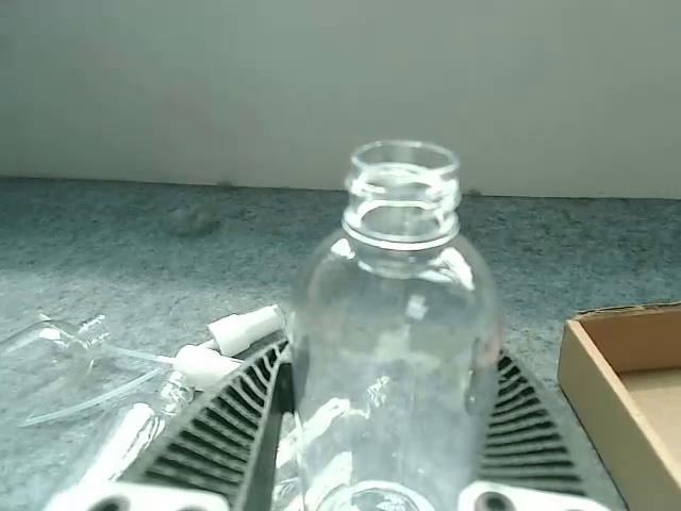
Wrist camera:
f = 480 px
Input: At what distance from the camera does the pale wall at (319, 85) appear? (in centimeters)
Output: About 41.6 centimeters from the camera.
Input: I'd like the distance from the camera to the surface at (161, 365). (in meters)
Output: About 0.282 meters.
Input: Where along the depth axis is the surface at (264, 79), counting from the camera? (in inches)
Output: Close to 16.7 inches.
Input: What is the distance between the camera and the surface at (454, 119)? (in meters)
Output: About 0.407 meters from the camera.
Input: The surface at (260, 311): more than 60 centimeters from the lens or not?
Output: no
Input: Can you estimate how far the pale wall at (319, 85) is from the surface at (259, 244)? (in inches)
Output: About 5.8 inches, straight-line.
